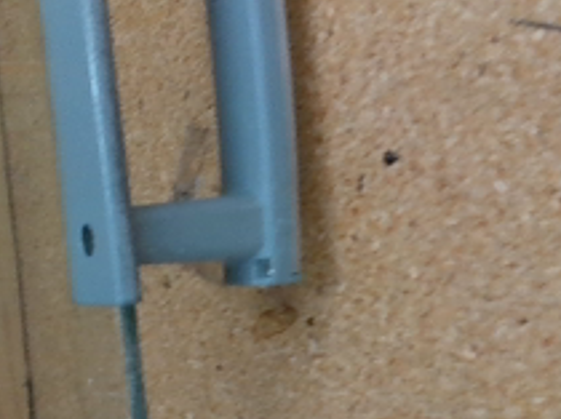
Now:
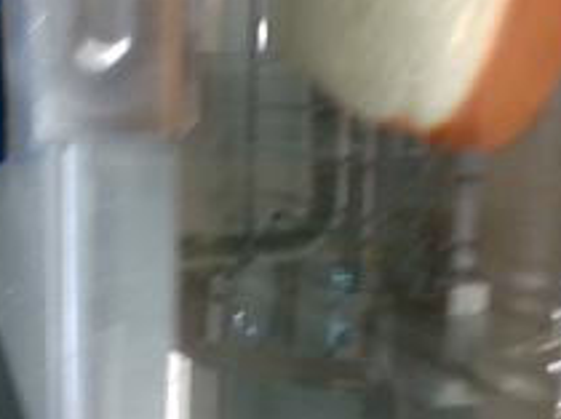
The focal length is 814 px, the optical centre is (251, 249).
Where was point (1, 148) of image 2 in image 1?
out of view
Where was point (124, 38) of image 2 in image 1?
out of view
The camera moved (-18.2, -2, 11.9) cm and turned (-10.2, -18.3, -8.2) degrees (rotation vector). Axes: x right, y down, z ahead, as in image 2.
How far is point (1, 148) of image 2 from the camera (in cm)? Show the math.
Same point in image 1: out of view, so can't triangulate
Depth by eye ≈ 24.0 cm
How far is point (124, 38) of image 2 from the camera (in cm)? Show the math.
Same point in image 1: out of view, so can't triangulate
Depth by eye ≈ 11.1 cm
